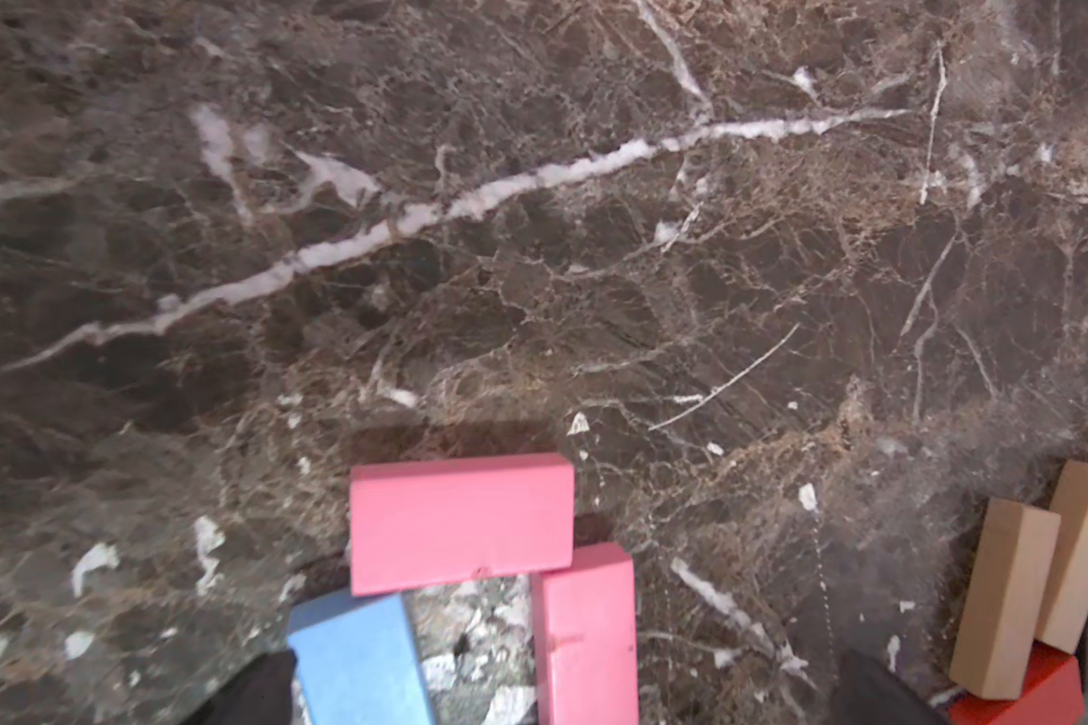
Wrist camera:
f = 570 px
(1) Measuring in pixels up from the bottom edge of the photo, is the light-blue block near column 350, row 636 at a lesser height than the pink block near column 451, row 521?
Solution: Yes.
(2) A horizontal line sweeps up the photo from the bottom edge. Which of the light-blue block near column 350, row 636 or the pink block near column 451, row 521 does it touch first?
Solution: The light-blue block.
